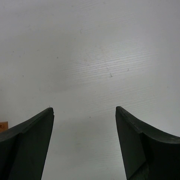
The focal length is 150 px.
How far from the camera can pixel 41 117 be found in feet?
0.367

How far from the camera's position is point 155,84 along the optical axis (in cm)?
31.3

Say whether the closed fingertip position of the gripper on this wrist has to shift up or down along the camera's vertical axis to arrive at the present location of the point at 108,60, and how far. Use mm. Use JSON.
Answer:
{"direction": "up", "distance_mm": 84}

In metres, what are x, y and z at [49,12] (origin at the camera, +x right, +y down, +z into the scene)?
(-0.089, -0.172, 0.326)

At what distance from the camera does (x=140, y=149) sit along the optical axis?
0.253 ft

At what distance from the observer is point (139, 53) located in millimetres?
315

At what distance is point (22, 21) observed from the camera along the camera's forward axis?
0.329m

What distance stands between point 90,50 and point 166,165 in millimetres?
290

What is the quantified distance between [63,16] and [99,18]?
7.9cm

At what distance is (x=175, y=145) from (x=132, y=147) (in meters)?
0.050

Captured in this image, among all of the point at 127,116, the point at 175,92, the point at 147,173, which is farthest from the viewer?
the point at 175,92

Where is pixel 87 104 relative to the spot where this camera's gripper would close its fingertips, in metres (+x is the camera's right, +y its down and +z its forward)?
(0.001, 0.012, 0.171)

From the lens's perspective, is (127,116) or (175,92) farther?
(175,92)

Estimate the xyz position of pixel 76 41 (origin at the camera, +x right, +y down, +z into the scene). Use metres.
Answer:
(-0.029, -0.106, 0.323)

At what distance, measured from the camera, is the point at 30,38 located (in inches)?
12.91

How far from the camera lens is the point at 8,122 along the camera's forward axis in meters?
0.329

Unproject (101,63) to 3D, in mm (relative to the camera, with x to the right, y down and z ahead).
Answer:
(25, -57, 319)

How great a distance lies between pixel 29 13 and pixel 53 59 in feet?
0.387

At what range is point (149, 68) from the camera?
0.314 meters

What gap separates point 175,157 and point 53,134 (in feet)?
0.999

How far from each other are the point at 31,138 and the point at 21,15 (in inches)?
13.02

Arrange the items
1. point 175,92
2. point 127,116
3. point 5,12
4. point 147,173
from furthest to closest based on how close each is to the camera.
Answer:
point 5,12, point 175,92, point 127,116, point 147,173

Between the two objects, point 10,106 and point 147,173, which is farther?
point 10,106

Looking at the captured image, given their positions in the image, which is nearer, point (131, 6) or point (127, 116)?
point (127, 116)

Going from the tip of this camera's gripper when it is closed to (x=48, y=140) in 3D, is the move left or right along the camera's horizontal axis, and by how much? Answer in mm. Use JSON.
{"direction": "left", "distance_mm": 30}

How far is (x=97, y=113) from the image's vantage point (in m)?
0.319

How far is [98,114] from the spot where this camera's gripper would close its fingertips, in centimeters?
17.5
